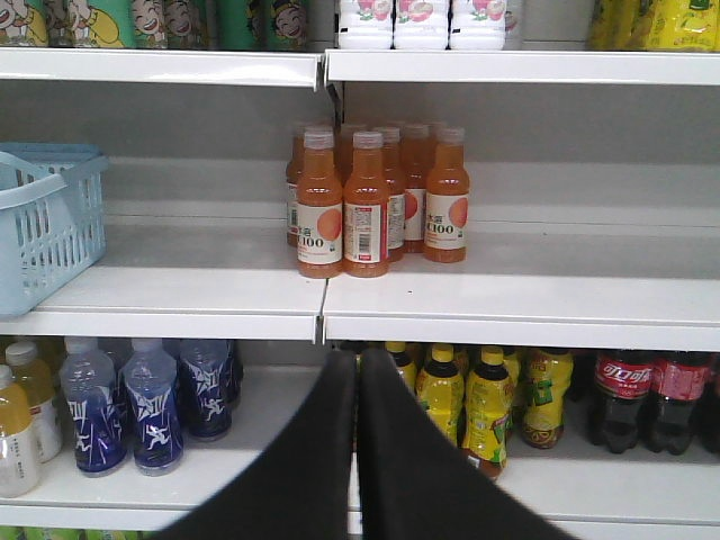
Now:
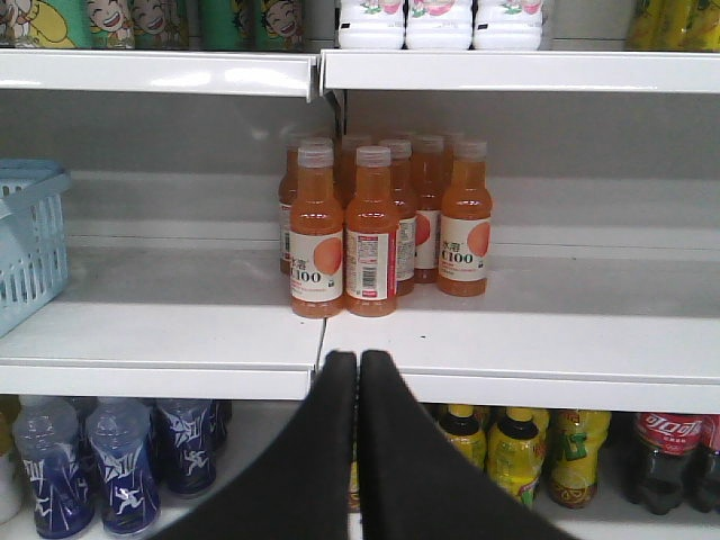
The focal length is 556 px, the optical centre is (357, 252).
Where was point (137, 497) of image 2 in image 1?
[165, 435]
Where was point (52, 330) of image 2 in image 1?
[96, 286]
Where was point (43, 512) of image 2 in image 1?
[84, 448]
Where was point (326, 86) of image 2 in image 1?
[329, 78]
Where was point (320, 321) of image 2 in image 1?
[322, 280]
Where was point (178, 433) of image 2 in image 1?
[199, 383]
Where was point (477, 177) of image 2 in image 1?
[457, 158]
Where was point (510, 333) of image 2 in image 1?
[483, 289]
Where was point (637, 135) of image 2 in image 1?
[598, 125]
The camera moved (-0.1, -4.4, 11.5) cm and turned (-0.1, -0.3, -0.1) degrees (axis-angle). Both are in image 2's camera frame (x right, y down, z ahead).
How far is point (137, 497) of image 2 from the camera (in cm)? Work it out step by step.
In image 1: (165, 435)
Lens distortion: small
With the camera's turn undone = (165, 435) rotated by (0.1, 0.3, 0.1) degrees = (168, 433)
Disparity in y = 433 - 497 = -64 px
Pixels from centre = 433 - 252 = 181 px
Depth = (focal length · move down - pixels from centre · move ahead) / disparity = (556 · (-4.4) - 181 · 11.5) / (-64) = (-2446.4 - 2081.5) / (-64) = -4527.9 / (-64) = 70.7 cm
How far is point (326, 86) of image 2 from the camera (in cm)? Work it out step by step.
In image 1: (329, 78)
Lens distortion: small
With the camera's turn undone = (329, 78) rotated by (0.1, 0.3, 0.1) degrees = (332, 77)
Disparity in y = 77 - 86 = -9 px, too small to triangulate
Depth ≈ 44.8 cm
